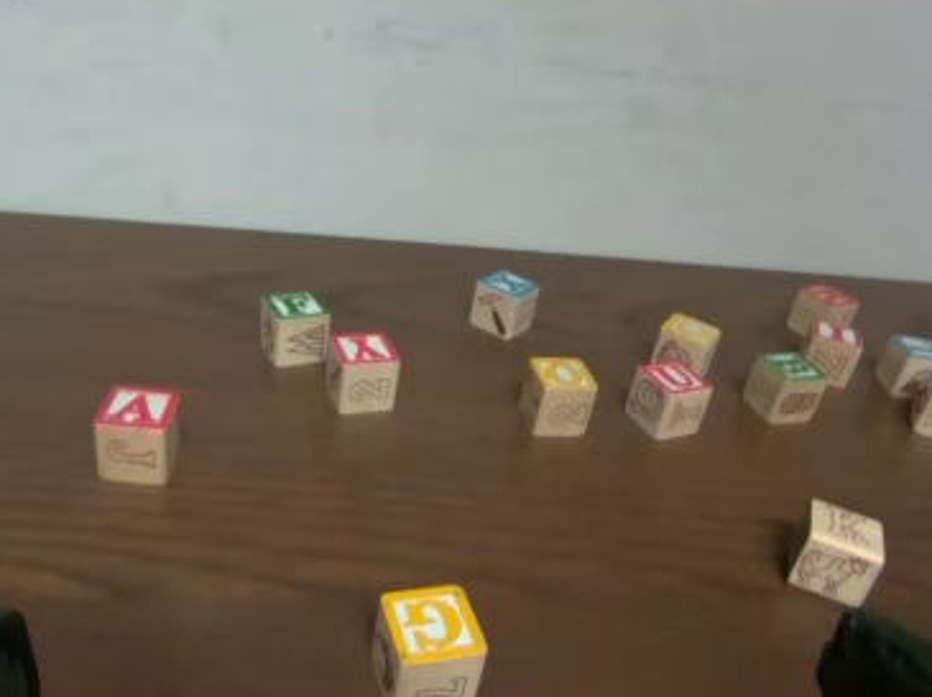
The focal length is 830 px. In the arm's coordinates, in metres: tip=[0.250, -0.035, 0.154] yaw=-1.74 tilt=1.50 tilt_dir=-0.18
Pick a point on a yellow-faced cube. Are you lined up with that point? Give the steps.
Yellow-faced cube: pixel (430, 652)
Going straight down, the gripper lands: below the image
Error right in the image: about 0.024 m
Error up in the image: about 0.119 m
Image right, in the arm's axes = (cos(yaw), sin(yaw)) = (cos(-1.74), sin(-1.74)) = (-0.168, -0.986)
Image up, in the arm's axes = (-sin(yaw), cos(yaw)) = (0.986, -0.168)
Move = error right * image right + error up * image up = 0.024 * (-0.168, -0.986) + 0.119 * (0.986, -0.168) = (0.113, -0.044) m
New position = tip + move = (0.250, -0.035) + (0.113, -0.044) = (0.363, -0.079) m
Length of the move = sqrt(0.113^2 + (-0.044)^2) = 0.121 m
Lined up (within 0.02 m)? 0.121 >= 0.02, so no
